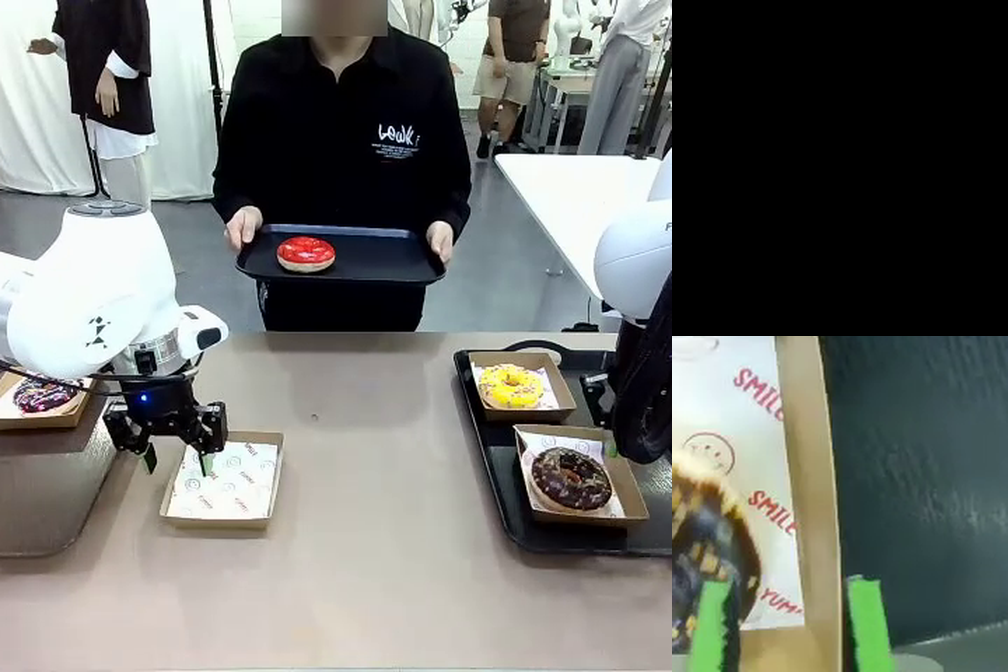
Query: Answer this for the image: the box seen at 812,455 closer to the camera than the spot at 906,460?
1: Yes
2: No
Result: 1
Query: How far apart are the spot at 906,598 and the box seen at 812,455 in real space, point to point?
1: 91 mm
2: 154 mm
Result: 1
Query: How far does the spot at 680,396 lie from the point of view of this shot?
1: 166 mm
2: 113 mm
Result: 1
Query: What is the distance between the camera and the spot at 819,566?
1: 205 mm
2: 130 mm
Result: 1
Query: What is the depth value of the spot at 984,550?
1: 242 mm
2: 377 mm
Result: 1
